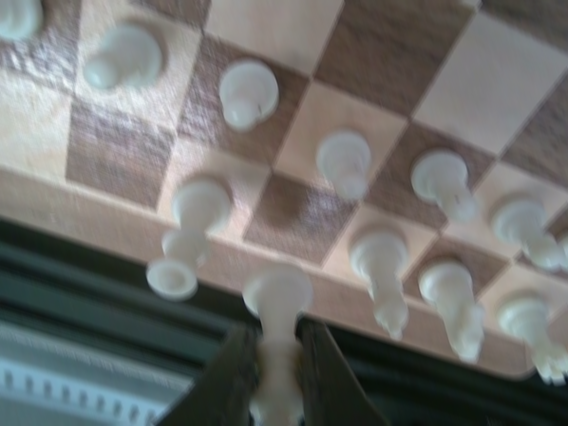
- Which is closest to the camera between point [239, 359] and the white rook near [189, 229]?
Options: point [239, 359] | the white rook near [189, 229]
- point [239, 359]
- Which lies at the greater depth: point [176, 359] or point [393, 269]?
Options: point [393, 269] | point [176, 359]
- point [176, 359]
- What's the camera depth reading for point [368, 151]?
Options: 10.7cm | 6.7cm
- 10.7cm
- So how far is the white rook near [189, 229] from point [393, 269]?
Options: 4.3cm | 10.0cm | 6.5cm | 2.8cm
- 6.5cm
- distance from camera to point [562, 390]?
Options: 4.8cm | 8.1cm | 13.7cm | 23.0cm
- 23.0cm
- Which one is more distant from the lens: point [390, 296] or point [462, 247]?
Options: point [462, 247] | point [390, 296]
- point [462, 247]
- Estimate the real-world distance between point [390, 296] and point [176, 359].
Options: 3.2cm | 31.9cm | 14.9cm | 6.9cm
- 14.9cm
